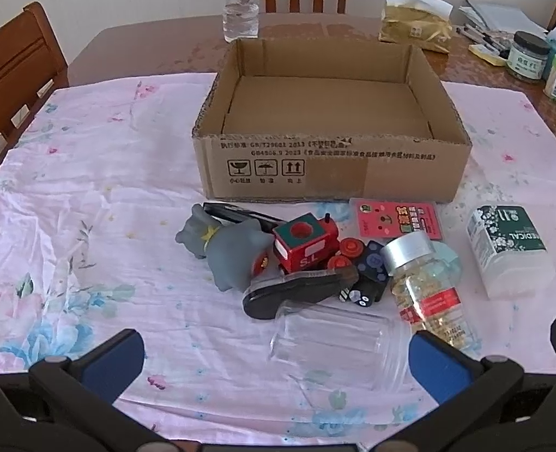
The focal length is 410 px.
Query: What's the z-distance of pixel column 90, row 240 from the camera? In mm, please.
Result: Looks like 356 millimetres.
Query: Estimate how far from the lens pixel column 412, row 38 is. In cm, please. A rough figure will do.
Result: 64 centimetres.
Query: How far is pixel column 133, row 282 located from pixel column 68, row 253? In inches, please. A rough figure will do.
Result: About 3 inches.
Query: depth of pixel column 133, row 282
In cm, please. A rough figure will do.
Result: Pixel column 133, row 282 sits about 33 centimetres away.
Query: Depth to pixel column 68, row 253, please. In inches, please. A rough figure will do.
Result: Maybe 14 inches.
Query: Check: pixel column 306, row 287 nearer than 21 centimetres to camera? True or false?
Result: False
